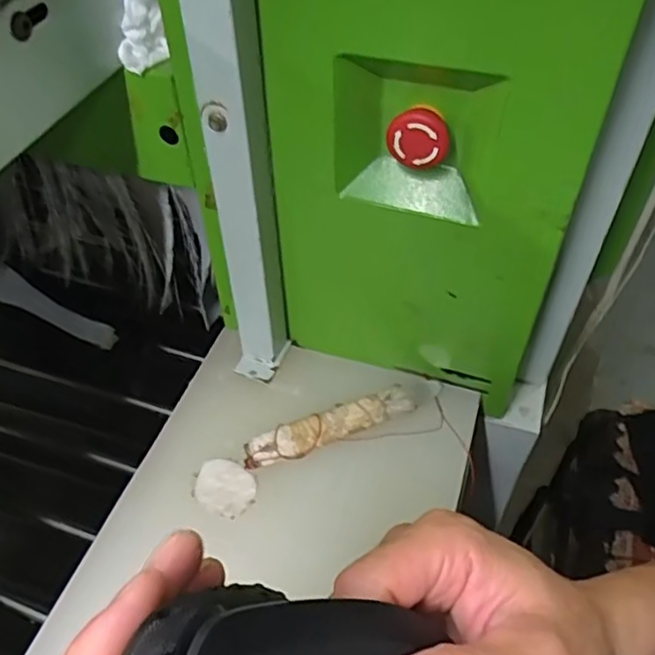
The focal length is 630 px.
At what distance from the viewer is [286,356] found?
0.56 meters

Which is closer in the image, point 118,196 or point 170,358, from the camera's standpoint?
point 118,196

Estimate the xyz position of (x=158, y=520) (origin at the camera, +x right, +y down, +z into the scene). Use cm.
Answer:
(-11.8, 13.5, 44.3)

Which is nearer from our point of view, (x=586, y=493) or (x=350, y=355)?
(x=350, y=355)

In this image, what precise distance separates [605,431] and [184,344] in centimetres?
51.2

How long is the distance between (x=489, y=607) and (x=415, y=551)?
1.36 inches

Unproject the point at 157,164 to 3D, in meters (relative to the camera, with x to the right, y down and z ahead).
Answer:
(-0.124, -0.119, 0.462)

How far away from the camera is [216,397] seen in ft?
1.74

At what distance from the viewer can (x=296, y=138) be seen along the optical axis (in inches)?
15.78

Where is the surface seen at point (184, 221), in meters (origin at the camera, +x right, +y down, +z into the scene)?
(-0.124, -0.092, 0.548)

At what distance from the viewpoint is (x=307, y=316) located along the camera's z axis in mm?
532

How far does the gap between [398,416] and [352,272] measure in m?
0.12

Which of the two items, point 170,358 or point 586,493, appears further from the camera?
point 586,493

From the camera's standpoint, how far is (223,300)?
0.55m

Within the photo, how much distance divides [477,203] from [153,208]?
0.28 meters

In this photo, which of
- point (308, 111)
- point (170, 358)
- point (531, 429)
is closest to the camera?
point (308, 111)

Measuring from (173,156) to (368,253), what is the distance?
0.16 m

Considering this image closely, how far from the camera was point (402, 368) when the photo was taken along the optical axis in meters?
0.54

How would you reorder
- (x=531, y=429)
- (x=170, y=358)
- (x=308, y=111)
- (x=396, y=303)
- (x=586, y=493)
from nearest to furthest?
1. (x=308, y=111)
2. (x=396, y=303)
3. (x=531, y=429)
4. (x=170, y=358)
5. (x=586, y=493)

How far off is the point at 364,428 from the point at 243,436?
3.77 inches

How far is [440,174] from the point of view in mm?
407

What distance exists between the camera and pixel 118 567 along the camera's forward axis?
420mm

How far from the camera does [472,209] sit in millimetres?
406
